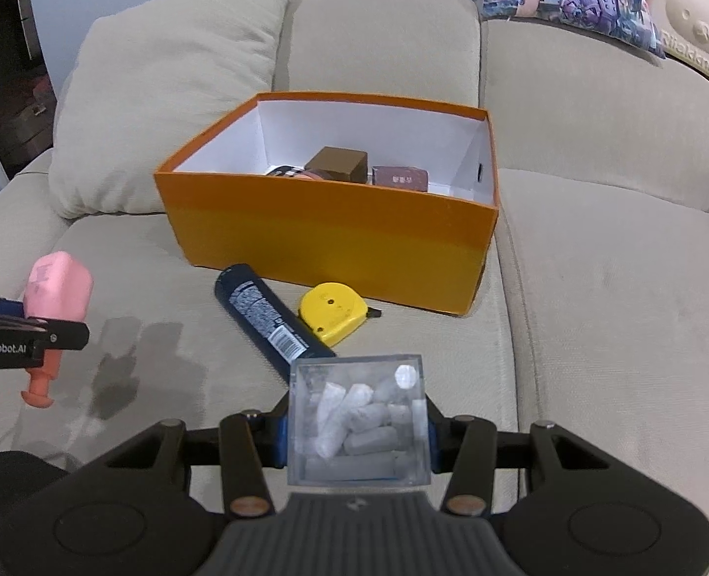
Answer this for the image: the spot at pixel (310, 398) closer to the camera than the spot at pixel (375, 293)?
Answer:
yes
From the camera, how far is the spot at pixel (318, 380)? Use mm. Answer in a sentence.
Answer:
The z-distance from the camera to the spot at pixel (318, 380) is 110 mm.
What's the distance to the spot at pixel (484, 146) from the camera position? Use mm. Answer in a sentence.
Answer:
The camera is separated from the spot at pixel (484, 146) by 364 mm.
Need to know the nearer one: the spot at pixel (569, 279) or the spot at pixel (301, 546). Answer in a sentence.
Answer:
In the comparison between the spot at pixel (569, 279) and the spot at pixel (301, 546), the closer to the camera is the spot at pixel (301, 546).
